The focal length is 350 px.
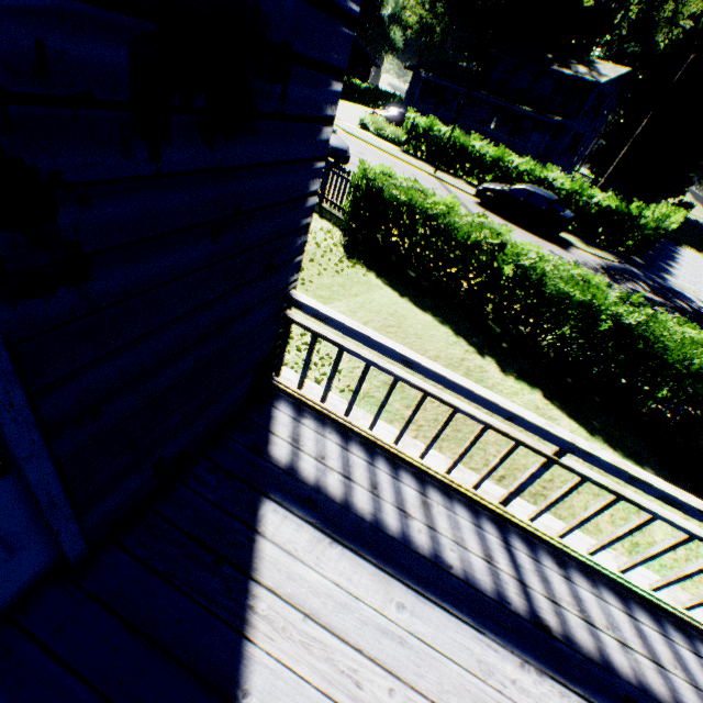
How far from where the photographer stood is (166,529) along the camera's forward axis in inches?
90.7

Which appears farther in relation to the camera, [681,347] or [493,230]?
[493,230]

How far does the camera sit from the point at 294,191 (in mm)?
2211

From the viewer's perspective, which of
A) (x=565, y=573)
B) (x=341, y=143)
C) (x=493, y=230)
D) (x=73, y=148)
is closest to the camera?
(x=73, y=148)

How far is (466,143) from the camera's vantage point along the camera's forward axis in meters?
22.9

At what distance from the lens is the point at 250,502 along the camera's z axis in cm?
259

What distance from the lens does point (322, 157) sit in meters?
2.32

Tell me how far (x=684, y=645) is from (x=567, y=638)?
3.58 feet

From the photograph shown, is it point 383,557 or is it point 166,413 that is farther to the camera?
point 383,557

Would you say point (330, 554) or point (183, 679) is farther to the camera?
point (330, 554)

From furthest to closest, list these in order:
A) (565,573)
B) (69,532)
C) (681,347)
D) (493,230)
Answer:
(493,230), (681,347), (565,573), (69,532)

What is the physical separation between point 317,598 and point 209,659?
666mm

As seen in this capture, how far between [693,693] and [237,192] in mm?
4441

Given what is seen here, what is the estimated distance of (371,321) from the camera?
6.77 meters

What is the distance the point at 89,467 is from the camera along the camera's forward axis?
1726 millimetres

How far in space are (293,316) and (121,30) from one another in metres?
2.12

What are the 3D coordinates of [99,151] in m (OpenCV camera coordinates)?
(-0.77, -0.61, 1.08)

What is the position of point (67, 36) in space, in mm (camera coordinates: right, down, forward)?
(-714, -792, 884)

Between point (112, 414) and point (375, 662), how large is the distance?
6.76ft

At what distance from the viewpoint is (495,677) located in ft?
7.28

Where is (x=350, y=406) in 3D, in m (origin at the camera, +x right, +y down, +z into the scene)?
(-0.01, 0.51, 3.23)

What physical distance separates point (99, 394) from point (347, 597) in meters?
1.95

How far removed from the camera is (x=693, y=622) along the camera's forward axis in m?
2.81
